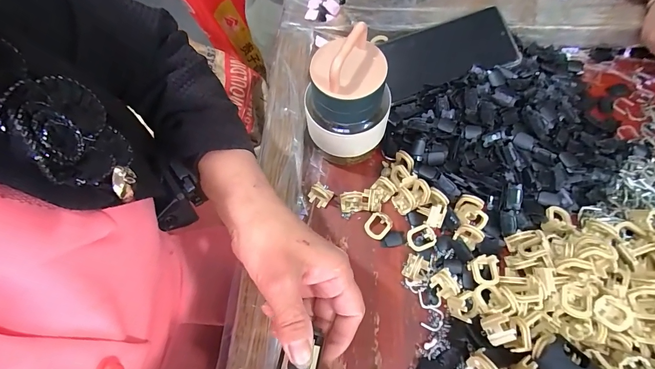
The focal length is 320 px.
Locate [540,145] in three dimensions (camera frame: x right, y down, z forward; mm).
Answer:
(201, -37, 303)

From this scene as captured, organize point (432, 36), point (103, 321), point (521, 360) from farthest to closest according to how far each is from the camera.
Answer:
1. point (432, 36)
2. point (521, 360)
3. point (103, 321)

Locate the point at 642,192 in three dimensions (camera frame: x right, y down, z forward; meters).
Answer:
(0.291, 0.007, 0.297)

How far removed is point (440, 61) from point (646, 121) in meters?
0.22

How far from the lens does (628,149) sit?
31.8 cm

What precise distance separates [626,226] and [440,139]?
17.9 cm

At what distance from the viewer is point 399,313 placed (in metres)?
0.28

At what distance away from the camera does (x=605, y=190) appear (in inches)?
11.92

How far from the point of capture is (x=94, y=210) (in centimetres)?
15.3

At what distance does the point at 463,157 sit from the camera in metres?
0.30

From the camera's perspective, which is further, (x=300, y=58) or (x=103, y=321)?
(x=300, y=58)

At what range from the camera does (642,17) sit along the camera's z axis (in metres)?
0.34

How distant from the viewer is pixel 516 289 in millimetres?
275

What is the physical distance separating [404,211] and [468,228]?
59 millimetres

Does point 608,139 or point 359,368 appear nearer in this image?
point 359,368

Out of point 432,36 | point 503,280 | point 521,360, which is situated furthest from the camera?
point 432,36

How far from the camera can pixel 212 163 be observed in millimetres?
224

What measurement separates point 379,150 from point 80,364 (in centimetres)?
28.1

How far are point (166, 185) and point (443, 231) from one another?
0.24 metres

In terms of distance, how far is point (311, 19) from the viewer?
0.40 metres

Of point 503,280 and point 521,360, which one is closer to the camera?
point 521,360

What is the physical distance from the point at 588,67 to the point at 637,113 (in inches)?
2.79

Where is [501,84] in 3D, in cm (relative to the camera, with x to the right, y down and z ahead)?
(17.4, -10.0, 32.0)
